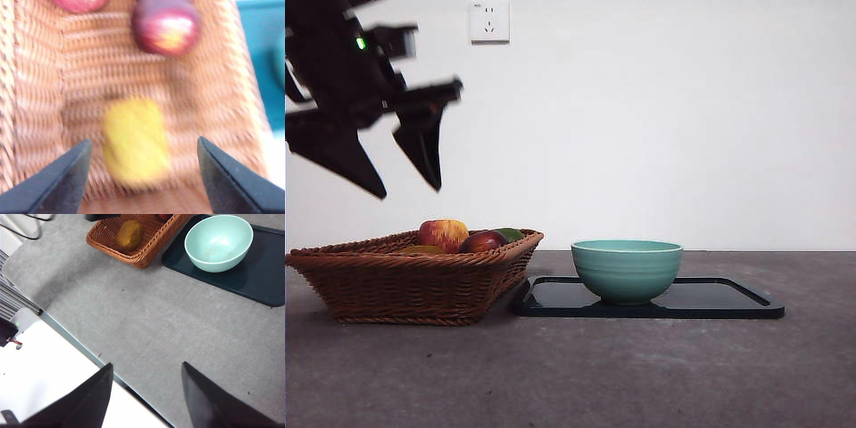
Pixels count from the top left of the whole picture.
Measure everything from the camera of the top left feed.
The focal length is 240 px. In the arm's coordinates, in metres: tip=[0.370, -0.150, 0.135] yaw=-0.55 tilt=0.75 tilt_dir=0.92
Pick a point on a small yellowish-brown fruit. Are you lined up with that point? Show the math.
Small yellowish-brown fruit: pixel (135, 142)
Spot straight below the gripper: (139, 157)
Error right in the image ≈ -0.004 m
Error up in the image ≈ 0.010 m
Image right, in the arm's axes = (cos(yaw), sin(yaw)) = (cos(-0.55), sin(-0.55)) = (0.853, -0.523)
Image up, in the arm's axes = (-sin(yaw), cos(yaw)) = (0.523, 0.853)
Move = error right × image right + error up × image up = -0.004 × (0.853, -0.523) + 0.010 × (0.523, 0.853) = (0.002, 0.011) m
Goal = tip + move = (0.370, -0.150) + (0.002, 0.011) = (0.372, -0.139) m
Length of the move = √(0.002² + 0.011²) = 0.011 m
Lined up (within 0.02 m)? 0.011 < 0.02, so yes
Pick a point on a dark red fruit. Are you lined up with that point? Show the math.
Dark red fruit: pixel (166, 21)
Spot straight below the gripper: (139, 157)
Error right in the image ≈ 0.021 m
Error up in the image ≈ 0.108 m
Image right, in the arm's axes = (cos(yaw), sin(yaw)) = (cos(-0.55), sin(-0.55)) = (0.853, -0.523)
Image up, in the arm's axes = (-sin(yaw), cos(yaw)) = (0.523, 0.853)
Move = error right × image right + error up × image up = 0.021 × (0.853, -0.523) + 0.108 × (0.523, 0.853) = (0.074, 0.081) m
Goal = tip + move = (0.370, -0.150) + (0.074, 0.081) = (0.444, -0.069) m
Length of the move = √(0.074² + 0.081²) = 0.110 m
Lined up (within 0.02 m)? 0.110 ≥ 0.02, so no
